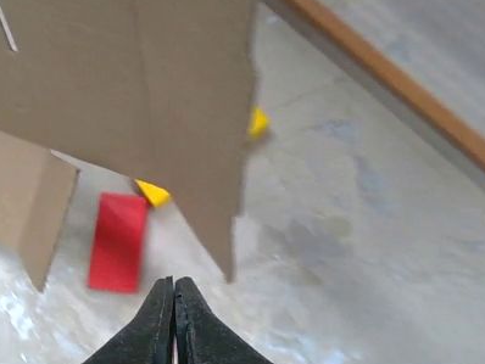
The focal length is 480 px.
Measured along its longest side, the red block @ x=115, y=263 is about 5.7 centimetres.
Edge to edge, the red block @ x=115, y=263 spans 2.8 centimetres.
